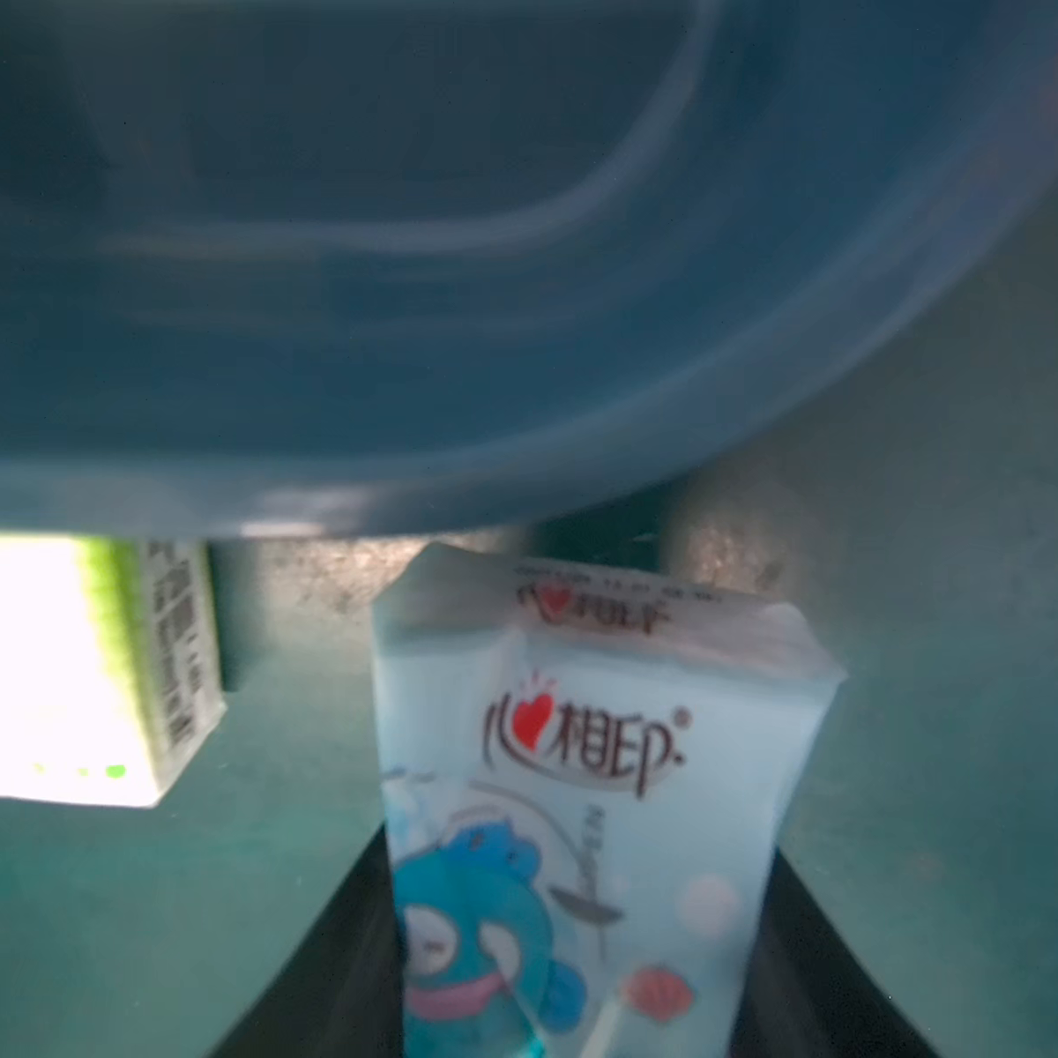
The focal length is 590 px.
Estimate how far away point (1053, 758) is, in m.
0.128
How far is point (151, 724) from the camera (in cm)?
10.4
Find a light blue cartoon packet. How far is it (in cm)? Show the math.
Pixel: (599, 806)
Edges: (383, 800), (788, 800)
Span in the image = 788 - 383 = 405 px
Real span ~ 4.5 cm
Depth = focal length * real span / span in the image = 590 * 4.5 / 405 = 6.6 cm
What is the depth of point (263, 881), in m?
0.148
